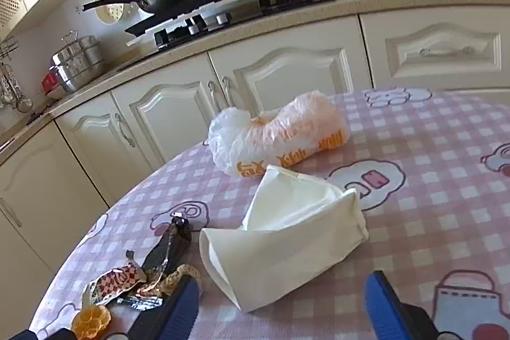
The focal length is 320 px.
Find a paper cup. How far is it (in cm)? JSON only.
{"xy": [282, 244], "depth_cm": 15.9}
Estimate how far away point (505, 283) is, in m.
0.140
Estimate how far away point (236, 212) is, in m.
0.262
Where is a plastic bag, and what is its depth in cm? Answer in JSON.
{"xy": [277, 142], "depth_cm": 26.1}
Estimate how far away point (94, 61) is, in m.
1.277
